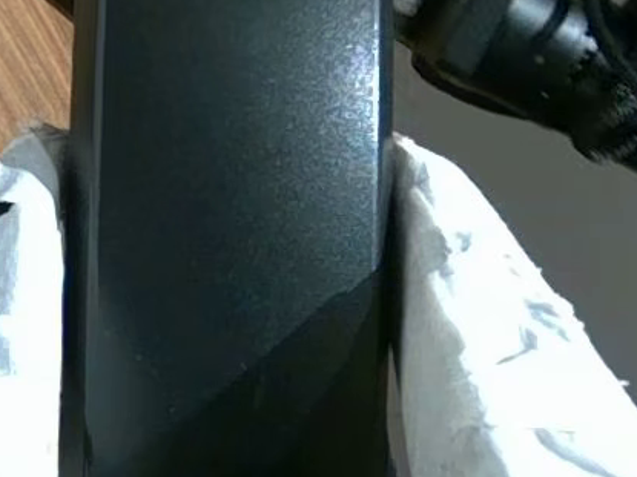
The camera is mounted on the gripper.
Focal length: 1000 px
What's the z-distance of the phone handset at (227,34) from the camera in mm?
102 millimetres

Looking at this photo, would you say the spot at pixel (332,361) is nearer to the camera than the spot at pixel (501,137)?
yes

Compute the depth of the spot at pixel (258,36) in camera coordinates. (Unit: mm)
102 millimetres

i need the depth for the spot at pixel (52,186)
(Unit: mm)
98 millimetres

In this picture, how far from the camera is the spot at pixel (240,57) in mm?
102 millimetres

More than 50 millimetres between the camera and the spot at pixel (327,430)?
yes

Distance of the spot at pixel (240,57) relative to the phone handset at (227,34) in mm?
3 millimetres

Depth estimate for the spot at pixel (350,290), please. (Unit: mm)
102 millimetres

